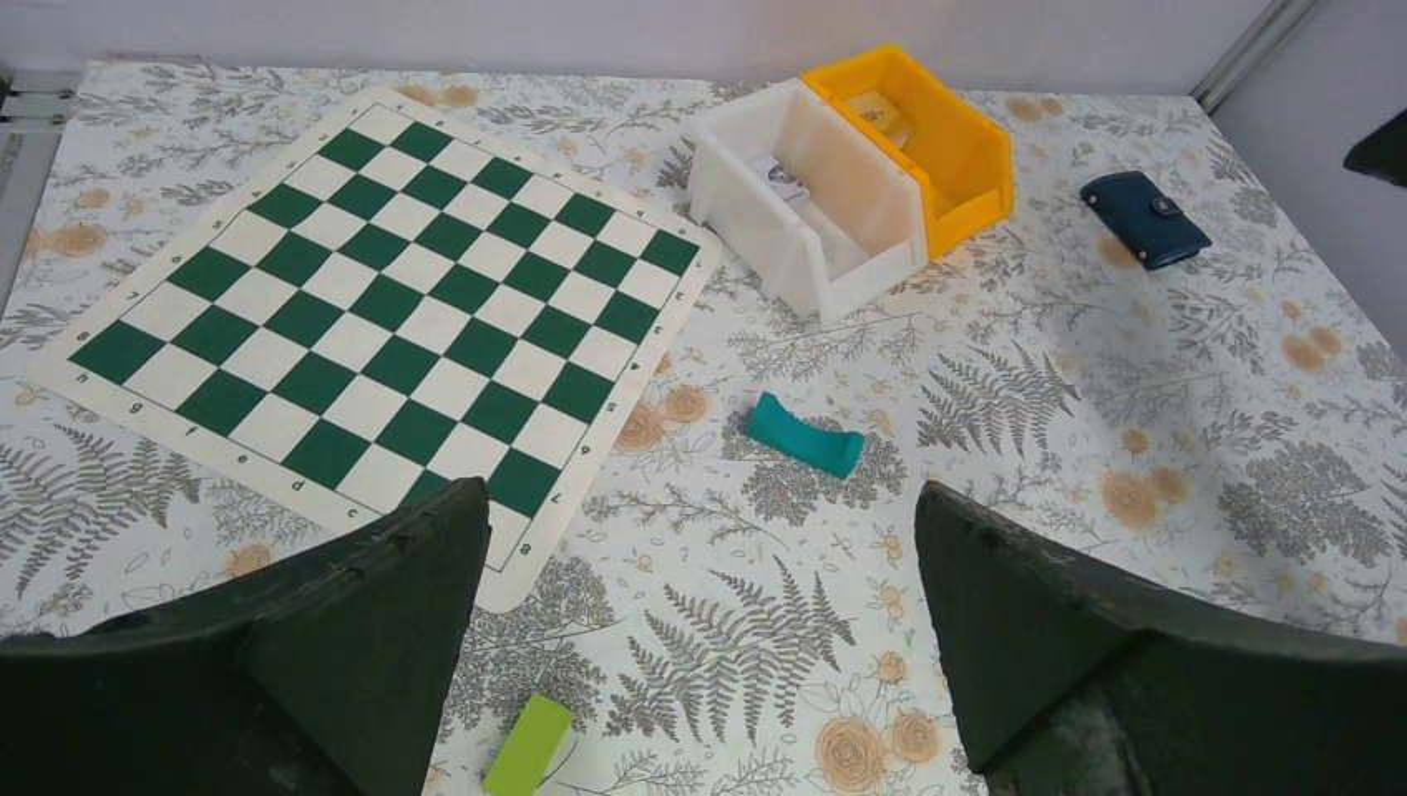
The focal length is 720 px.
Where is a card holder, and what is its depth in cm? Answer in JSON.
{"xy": [1145, 219], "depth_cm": 66.5}
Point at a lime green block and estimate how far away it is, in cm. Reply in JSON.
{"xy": [520, 766], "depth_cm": 35.4}
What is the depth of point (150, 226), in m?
0.488
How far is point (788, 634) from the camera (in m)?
0.425
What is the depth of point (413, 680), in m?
0.111
